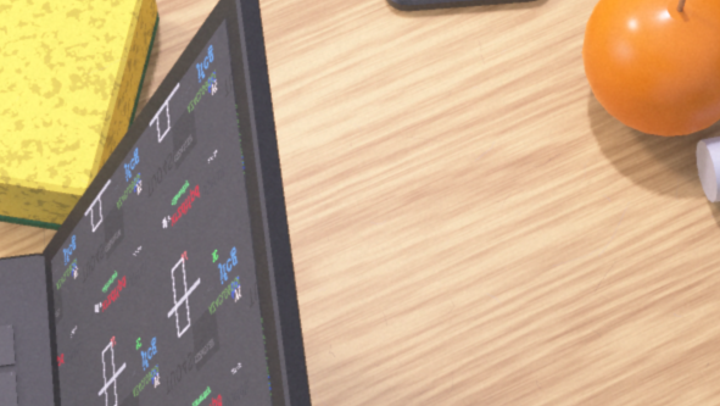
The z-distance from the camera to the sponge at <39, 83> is 29 inches.
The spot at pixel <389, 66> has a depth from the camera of 31 inches.
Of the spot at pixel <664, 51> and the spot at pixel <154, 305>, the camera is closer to the spot at pixel <154, 305>.
